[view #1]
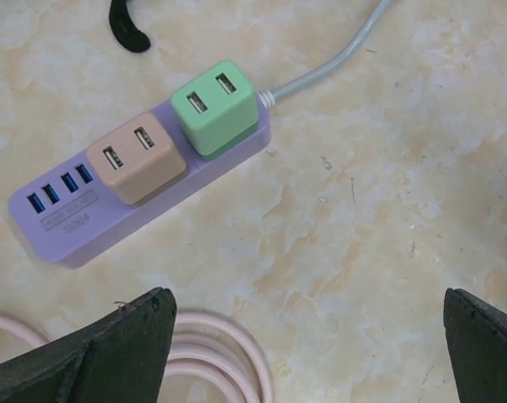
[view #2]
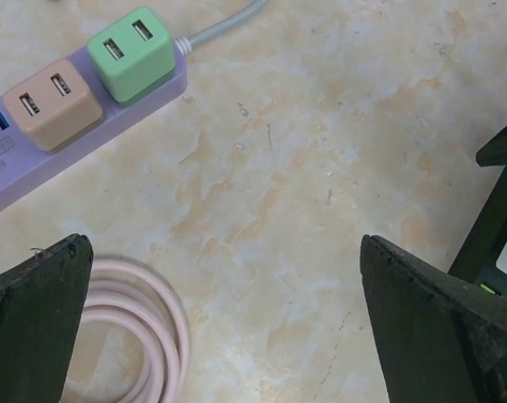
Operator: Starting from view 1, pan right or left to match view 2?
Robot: right
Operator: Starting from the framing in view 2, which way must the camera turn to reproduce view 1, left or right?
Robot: left
